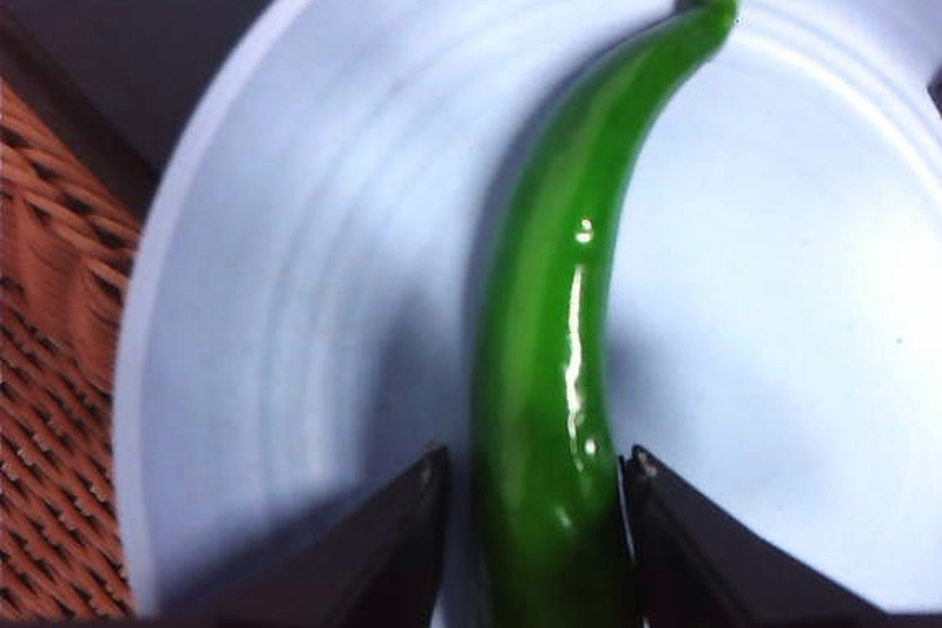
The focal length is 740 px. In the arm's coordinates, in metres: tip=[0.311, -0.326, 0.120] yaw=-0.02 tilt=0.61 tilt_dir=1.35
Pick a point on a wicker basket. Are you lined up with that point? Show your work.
Wicker basket: at (68, 237)
Spot straight below the gripper: (538, 472)
Error right in the picture ≈ -0.103 m
Error up in the picture ≈ 0.055 m
Picture right, in the arm's axes = (cos(yaw), sin(yaw)) = (cos(-0.02), sin(-0.02)) = (1.000, -0.020)
Picture up, in the arm's axes = (-sin(yaw), cos(yaw)) = (0.020, 1.000)
Move = error right × picture right + error up × picture up = -0.103 × (1.000, -0.020) + 0.055 × (0.020, 1.000) = (-0.102, 0.057) m
Target = tip + move = (0.311, -0.326) + (-0.102, 0.057) = (0.209, -0.269) m
Length of the move = √((-0.102)² + 0.057²) = 0.117 m
Lined up (within 0.02 m)? 0.117 ≥ 0.02, so no
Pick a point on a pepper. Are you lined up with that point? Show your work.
Pepper: at (561, 623)
Spot straight below the gripper: (538, 472)
Error right in the picture ≈ 0.001 m
Error up in the picture ≈ -0.023 m
Picture right, in the arm's axes = (cos(yaw), sin(yaw)) = (cos(-0.02), sin(-0.02)) = (1.000, -0.020)
Picture up, in the arm's axes = (-sin(yaw), cos(yaw)) = (0.020, 1.000)
Move = error right × picture right + error up × picture up = 0.001 × (1.000, -0.020) + (-0.023) × (0.020, 1.000) = (0.001, -0.023) m
Target = tip + move = (0.311, -0.326) + (0.001, -0.023) = (0.312, -0.349) m
Length of the move = √(0.001² + (-0.023)²) = 0.023 m
Lined up (within 0.02 m)? 0.023 ≥ 0.02, so no
